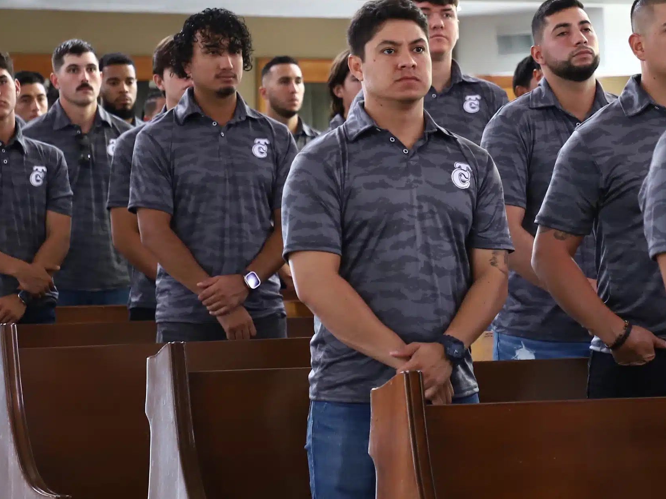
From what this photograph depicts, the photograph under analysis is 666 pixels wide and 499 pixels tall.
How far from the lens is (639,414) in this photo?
330cm

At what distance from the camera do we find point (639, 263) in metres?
3.80

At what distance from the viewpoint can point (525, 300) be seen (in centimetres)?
461

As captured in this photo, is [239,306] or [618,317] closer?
[618,317]

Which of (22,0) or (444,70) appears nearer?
(444,70)

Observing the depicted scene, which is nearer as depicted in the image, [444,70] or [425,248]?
[425,248]

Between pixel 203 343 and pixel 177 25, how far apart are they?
1153 centimetres

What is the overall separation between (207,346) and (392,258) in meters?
0.97

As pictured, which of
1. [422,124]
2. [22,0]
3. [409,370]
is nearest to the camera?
[409,370]

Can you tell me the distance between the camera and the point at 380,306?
11.6ft

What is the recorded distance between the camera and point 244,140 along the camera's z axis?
16.3 ft

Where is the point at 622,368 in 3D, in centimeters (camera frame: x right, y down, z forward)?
(59, 24, 380)

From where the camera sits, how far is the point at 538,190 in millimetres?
4427

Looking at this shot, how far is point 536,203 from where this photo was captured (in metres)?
4.44

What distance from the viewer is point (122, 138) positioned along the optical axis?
569cm

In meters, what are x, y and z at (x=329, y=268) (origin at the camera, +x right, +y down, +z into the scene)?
(-0.01, 0.03, 3.50)

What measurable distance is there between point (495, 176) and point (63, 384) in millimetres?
1285

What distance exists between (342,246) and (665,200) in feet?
2.54

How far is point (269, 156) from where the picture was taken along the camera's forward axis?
5.00 meters

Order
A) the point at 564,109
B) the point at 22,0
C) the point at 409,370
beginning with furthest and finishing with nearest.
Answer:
the point at 22,0 → the point at 564,109 → the point at 409,370

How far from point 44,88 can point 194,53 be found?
304 centimetres

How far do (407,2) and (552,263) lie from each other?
1.99ft

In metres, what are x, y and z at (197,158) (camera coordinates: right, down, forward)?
(-0.35, -0.24, 4.91)
